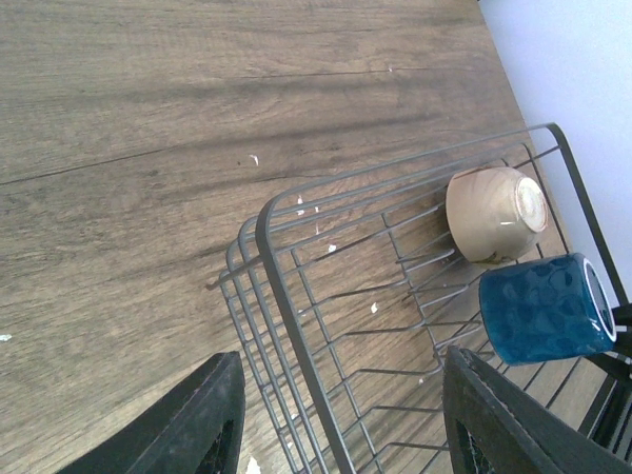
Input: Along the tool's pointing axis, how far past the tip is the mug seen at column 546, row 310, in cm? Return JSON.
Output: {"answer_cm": 19.9}
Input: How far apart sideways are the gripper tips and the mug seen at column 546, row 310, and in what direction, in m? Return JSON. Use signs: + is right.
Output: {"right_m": 0.164}
